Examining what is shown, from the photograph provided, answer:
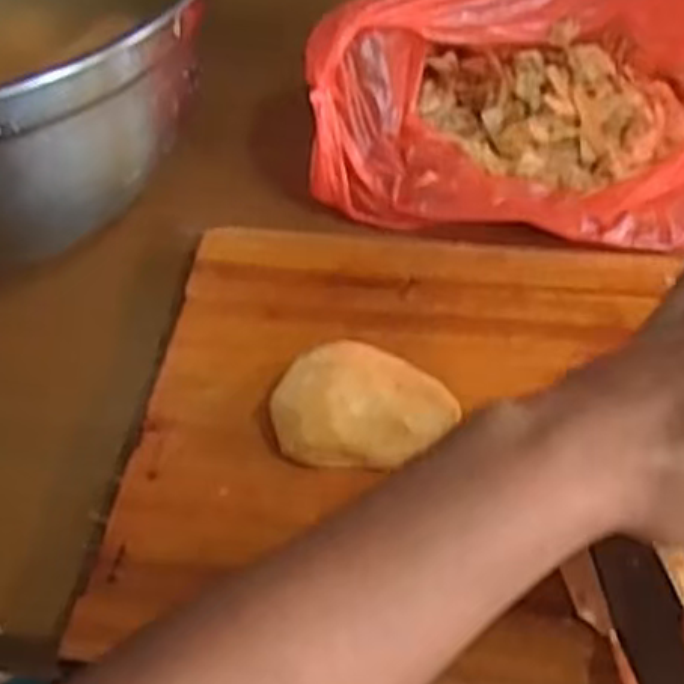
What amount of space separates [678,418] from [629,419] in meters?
0.017

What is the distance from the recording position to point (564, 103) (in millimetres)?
593

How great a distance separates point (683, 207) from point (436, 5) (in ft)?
0.603

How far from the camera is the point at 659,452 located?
34.7cm

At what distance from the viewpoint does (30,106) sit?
1.475 ft

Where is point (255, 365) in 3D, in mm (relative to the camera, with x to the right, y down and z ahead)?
(-42, 11, 511)

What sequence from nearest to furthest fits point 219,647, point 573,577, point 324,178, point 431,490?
1. point 219,647
2. point 431,490
3. point 573,577
4. point 324,178

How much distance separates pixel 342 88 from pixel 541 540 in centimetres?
33.3

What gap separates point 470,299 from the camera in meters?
0.532

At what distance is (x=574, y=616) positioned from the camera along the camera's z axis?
412 millimetres

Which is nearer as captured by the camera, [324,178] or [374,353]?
[374,353]

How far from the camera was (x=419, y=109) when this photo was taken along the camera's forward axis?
61.7 cm

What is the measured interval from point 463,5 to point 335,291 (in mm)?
191

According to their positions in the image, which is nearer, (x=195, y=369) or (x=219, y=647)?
(x=219, y=647)

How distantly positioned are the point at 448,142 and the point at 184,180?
6.39 inches

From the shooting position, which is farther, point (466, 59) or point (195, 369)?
point (466, 59)

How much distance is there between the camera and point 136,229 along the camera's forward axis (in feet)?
1.952

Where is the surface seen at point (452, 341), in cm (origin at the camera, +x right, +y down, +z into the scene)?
(5.5, 0.0, 51.4)

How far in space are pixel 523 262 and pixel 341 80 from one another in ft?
0.496

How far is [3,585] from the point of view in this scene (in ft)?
1.517

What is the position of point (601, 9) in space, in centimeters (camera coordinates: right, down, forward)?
(16.2, -20.6, 62.6)

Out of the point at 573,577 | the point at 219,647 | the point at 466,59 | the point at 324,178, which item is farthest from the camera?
the point at 466,59

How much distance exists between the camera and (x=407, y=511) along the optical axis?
34.2 centimetres
